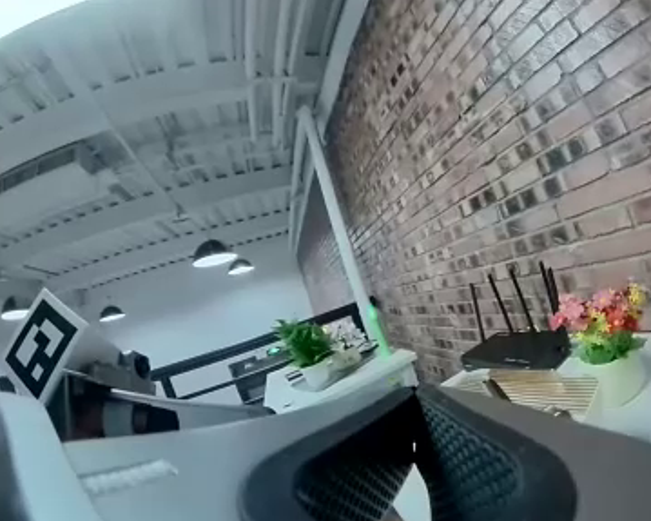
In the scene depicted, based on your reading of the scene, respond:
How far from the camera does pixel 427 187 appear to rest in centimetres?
99.5

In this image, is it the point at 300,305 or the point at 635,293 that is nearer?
the point at 635,293

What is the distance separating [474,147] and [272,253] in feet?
14.973

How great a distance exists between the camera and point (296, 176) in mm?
3116

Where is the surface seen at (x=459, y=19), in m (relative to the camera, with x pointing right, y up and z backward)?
(0.336, 0.732, -0.587)

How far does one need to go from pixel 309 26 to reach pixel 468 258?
1.982 m

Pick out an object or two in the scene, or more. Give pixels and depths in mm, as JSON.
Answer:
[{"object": "container", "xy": [543, 391], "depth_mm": 238}]

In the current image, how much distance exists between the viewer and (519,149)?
1.787 feet

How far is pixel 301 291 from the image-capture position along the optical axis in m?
5.032

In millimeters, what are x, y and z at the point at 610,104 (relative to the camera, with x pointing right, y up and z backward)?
(515, 316, -290)

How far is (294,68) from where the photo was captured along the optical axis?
5.409ft

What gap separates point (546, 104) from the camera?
1.414 feet

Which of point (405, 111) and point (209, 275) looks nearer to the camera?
point (405, 111)

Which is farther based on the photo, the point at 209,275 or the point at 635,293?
the point at 209,275

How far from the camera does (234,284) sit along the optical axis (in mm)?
4921

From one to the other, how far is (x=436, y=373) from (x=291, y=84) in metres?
2.044

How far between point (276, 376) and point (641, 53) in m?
1.765

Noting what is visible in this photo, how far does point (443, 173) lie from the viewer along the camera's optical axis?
0.877m
